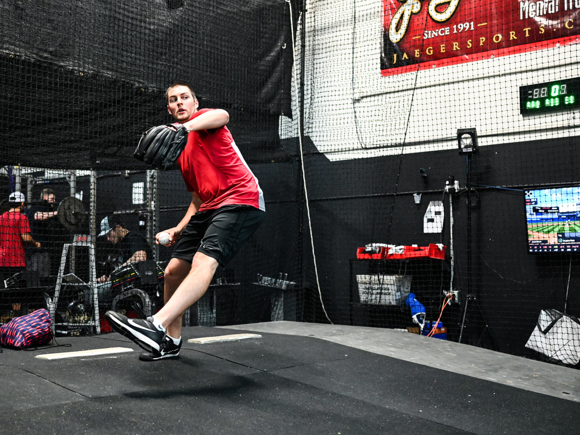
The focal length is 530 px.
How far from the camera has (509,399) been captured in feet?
8.55

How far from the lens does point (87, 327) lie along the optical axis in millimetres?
4803

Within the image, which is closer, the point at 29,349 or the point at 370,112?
the point at 29,349

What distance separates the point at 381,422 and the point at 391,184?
161 inches

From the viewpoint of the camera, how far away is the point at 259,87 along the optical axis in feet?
18.6

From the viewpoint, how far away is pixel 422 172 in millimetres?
5722

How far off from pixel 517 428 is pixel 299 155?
421 centimetres

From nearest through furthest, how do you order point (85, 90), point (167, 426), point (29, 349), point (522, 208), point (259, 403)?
point (167, 426)
point (259, 403)
point (29, 349)
point (85, 90)
point (522, 208)

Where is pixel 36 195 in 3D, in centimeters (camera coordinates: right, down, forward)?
(-279, -24, 585)

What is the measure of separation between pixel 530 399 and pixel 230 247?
1649 mm

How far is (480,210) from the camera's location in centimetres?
547

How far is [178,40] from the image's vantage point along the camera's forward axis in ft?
16.2

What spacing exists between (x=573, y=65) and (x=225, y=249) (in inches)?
166

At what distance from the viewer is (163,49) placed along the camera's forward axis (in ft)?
15.8

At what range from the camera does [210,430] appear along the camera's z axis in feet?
5.95

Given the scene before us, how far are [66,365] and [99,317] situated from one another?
2.47m

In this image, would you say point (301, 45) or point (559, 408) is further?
point (301, 45)

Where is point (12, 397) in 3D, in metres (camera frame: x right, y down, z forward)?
(-1.05, 0.68, 2.01)

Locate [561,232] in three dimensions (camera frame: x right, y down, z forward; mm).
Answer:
(2528, 138, 4992)

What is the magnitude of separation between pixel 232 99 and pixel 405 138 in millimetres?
1930

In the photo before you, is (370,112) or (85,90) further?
(370,112)

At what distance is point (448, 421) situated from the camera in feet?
7.13

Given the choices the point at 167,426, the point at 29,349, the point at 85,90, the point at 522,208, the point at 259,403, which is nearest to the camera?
the point at 167,426
